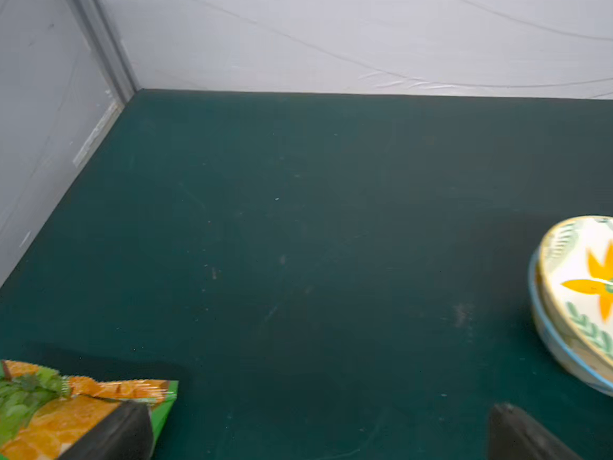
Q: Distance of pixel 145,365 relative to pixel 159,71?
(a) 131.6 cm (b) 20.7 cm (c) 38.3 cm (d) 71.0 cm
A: c
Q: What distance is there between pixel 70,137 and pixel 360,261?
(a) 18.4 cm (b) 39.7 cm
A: b
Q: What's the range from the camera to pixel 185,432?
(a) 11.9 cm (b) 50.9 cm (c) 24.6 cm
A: c
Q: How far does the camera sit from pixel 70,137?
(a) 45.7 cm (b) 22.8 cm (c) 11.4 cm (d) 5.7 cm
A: a
